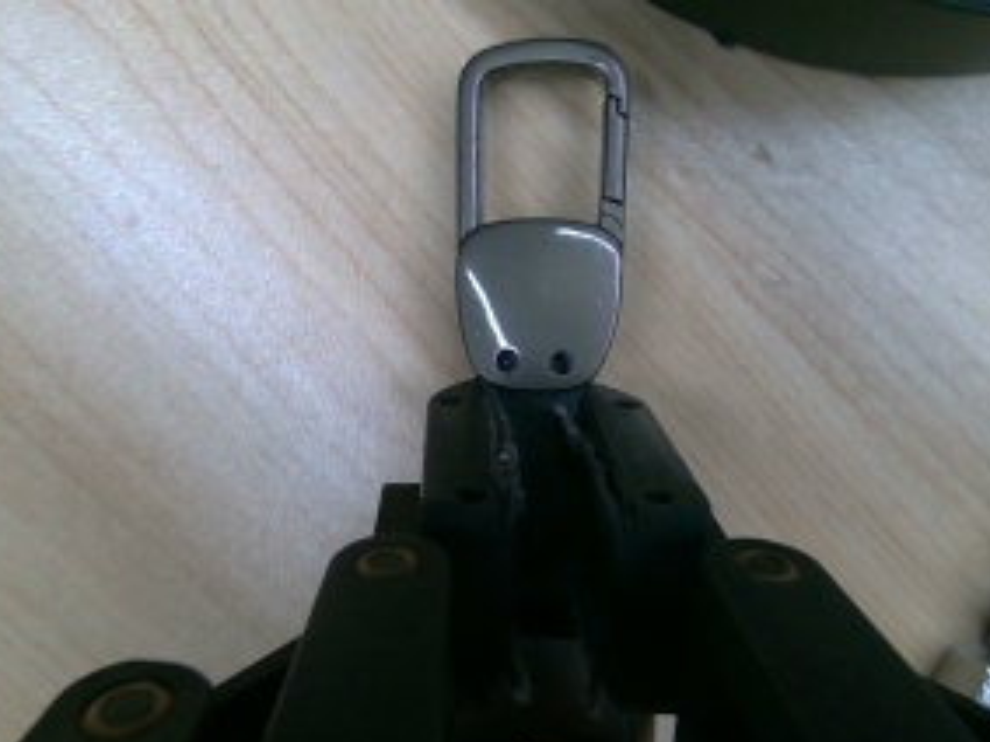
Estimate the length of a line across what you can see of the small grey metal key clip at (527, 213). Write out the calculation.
Actual size ≈ 1.9 cm
Opposite edges: (461, 212), (622, 215)
Apparent size = √((622 - 461)² + (215 - 212)²) = 161 px
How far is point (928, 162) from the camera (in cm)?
10.1
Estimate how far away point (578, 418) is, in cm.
8.6
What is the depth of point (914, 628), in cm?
11.8
